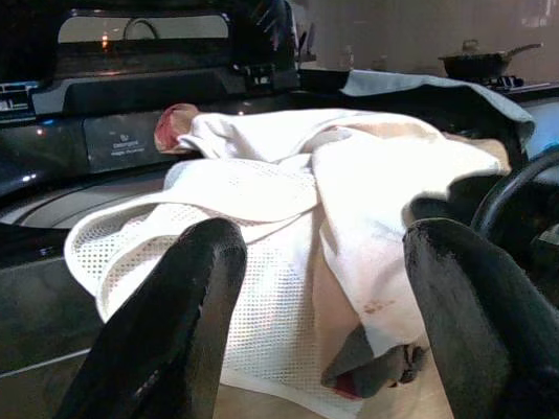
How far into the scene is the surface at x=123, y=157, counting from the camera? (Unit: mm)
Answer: 597 mm.
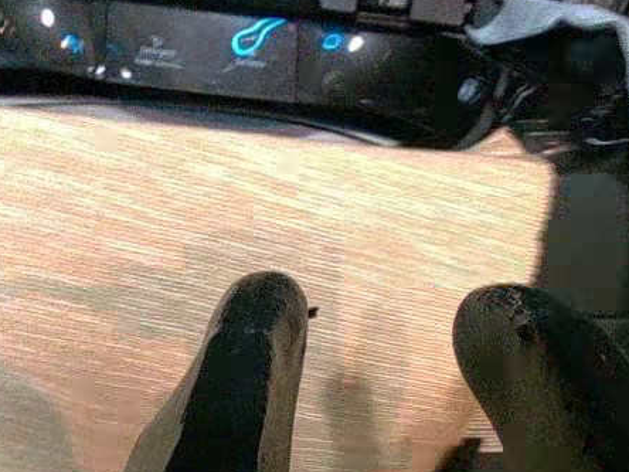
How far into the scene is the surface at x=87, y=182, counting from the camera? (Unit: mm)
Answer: 174 mm.
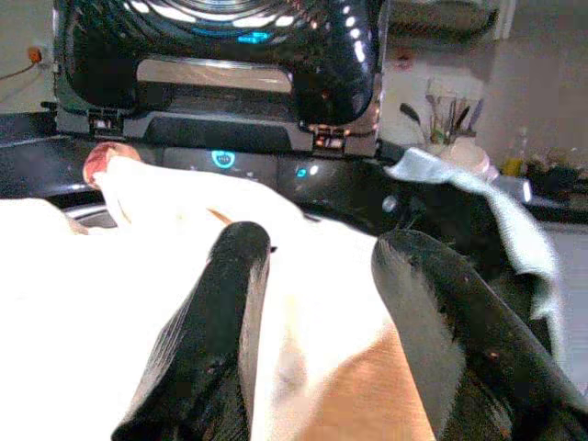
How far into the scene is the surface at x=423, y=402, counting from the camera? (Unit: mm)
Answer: 76 mm.
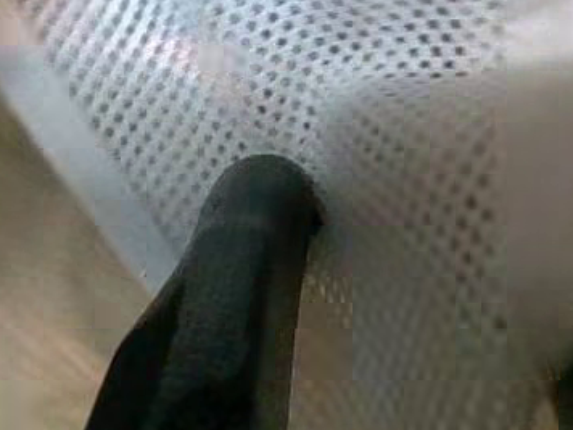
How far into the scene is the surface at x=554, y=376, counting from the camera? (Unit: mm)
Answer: 69 mm.
